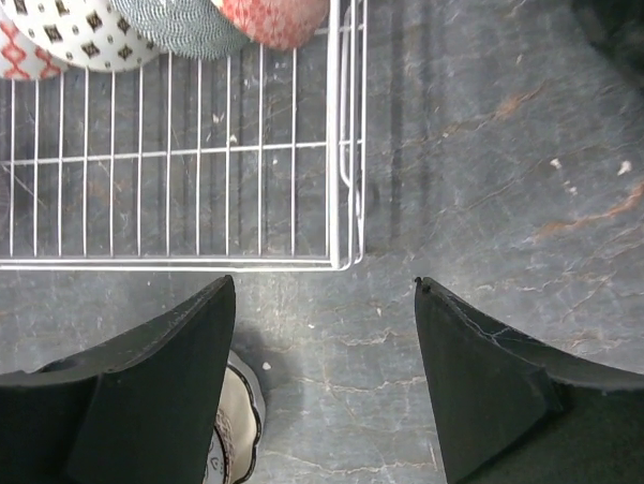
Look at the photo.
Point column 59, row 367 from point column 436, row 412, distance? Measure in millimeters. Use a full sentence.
As the crow flies, point column 59, row 367 to point column 436, row 412 is 94 mm.
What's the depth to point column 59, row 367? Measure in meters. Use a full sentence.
The distance from the camera to point column 59, row 367 is 0.076 m.
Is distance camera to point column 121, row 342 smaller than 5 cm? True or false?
False.
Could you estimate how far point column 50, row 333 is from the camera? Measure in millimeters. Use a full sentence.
In this image, the depth of point column 50, row 333 is roughly 420 mm.
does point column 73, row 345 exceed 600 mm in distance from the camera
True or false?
False.
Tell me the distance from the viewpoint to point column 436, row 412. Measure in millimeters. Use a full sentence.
Looking through the camera, point column 436, row 412 is about 118 mm away.
